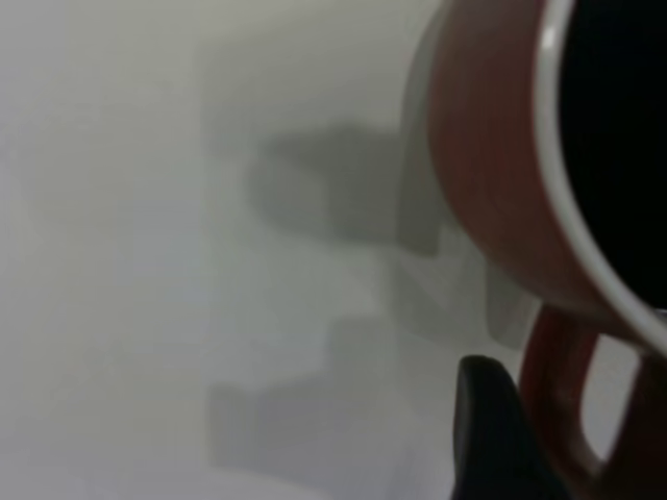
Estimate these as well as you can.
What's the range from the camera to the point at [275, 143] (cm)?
Approx. 17.7 cm.
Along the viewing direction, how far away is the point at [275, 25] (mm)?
Approx. 171 mm.
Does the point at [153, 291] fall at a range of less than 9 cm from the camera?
No.
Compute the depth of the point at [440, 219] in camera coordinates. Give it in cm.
Approx. 17.8 cm.
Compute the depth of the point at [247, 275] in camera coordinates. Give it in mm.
Approx. 184 mm.
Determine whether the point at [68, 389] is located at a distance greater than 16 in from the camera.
No.
